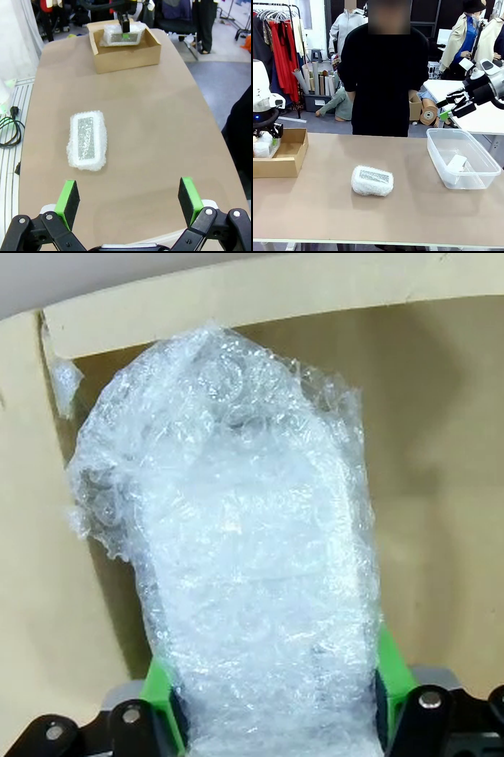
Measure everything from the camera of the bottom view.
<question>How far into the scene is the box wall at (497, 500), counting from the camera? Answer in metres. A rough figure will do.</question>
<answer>0.20 m.</answer>
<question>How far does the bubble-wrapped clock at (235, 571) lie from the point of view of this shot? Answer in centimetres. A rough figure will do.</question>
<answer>11 cm.</answer>
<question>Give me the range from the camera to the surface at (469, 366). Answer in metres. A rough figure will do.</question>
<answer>0.19 m.</answer>
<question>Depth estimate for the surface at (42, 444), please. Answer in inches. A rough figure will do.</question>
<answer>5 in.</answer>
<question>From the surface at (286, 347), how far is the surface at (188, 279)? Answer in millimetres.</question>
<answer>90 mm.</answer>
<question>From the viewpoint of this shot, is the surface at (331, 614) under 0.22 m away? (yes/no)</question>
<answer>Yes.</answer>
